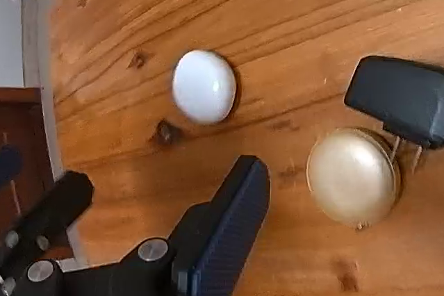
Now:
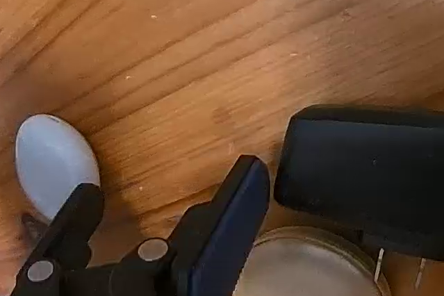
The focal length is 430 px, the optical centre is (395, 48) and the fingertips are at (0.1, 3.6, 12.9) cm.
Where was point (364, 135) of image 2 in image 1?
[396, 73]
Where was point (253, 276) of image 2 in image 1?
[318, 157]
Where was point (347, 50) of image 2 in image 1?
[399, 29]
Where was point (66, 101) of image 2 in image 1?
[221, 44]
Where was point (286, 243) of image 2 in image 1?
[343, 136]
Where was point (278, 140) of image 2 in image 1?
[350, 74]
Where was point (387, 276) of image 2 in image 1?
[398, 161]
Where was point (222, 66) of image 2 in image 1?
[328, 31]
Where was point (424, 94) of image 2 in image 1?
[439, 58]
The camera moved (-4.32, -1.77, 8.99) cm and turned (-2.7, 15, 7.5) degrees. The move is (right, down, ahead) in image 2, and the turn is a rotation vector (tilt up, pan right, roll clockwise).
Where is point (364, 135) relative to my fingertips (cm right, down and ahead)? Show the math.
Match in image 1: (396, 73)
Lens distortion: small
Corrected for the turn = (396, 73) rotated by (2.7, -15, -7.5) degrees = (283, 60)
Disparity in x = 283 − 364 = -81 px
Pixels from centre = 283 − 395 = -112 px
Depth = (focal length × move right − pixels from centre × move ahead) ÷ disparity = (430 × (-4.32) − (-112) × 8.99) ÷ (-81) = (-1857.6 − (-1006.88)) ÷ (-81) = -850.72 ÷ (-81) = 10.5 cm
Right of the camera = (x − centre x) × depth ÷ focal length = (364 − 395) × 10.5 ÷ 430 = -0.8 cm
Down from the camera = (y − centre y) × depth ÷ focal length = (135 − 48) × 10.5 ÷ 430 = 2.1 cm
Offset = (right, down, depth) − fingertips = (-0.8, 2.1, 10.5) − (0.1, 3.6, 12.9) = (-0.9, -1.5, -2.4) cm
Between the fingers? no
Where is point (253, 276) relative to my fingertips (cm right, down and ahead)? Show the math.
Match in image 1: (318, 157)
Lens distortion: too large to triangulate
Depth by eye ≈ 11.7 cm
Right of the camera ≈ -4.5 cm
Down from the camera ≈ 7.2 cm
Offset = (right, down, depth) − fingertips = (-4.5, 7.2, 11.7) − (0.1, 3.6, 12.9) = (-4.6, 3.6, -1.2) cm
Between the fingers? no
